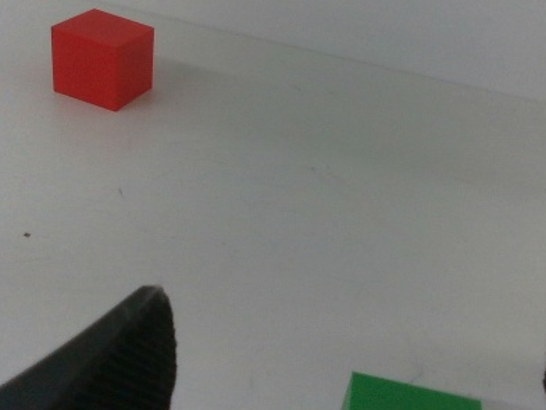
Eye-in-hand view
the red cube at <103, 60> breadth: 71mm
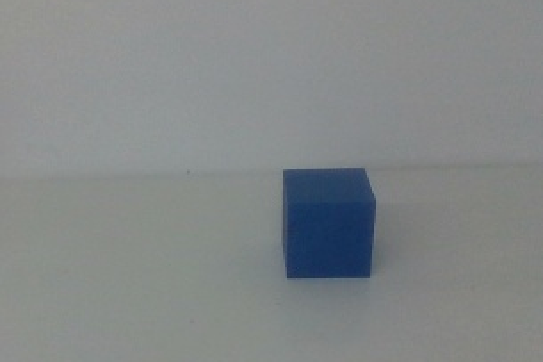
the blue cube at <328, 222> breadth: 51mm
